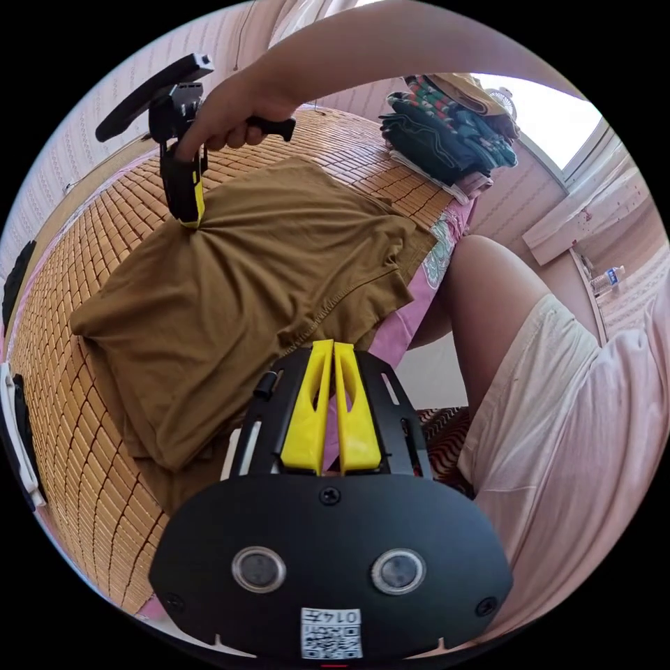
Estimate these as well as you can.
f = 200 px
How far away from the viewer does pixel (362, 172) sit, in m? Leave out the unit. 0.392
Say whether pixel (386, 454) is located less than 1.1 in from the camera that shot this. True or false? false
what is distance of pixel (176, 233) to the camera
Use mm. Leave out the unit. 201
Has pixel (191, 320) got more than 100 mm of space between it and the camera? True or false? true
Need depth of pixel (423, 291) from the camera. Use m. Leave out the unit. 0.315
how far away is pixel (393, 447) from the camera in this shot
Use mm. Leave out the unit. 64
